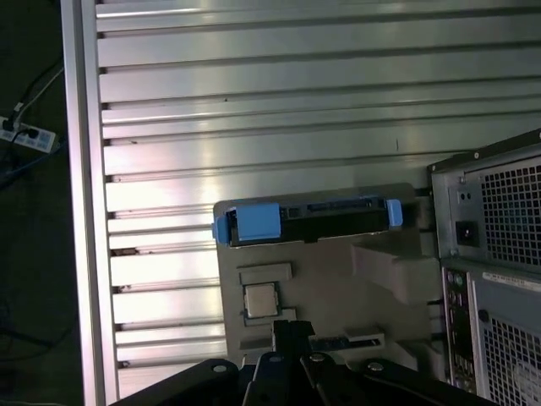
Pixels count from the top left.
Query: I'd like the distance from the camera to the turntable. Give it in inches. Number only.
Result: No turntable in view.
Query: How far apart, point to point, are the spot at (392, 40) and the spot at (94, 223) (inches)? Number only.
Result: 15.3
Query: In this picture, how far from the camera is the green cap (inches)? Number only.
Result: Not in frame.
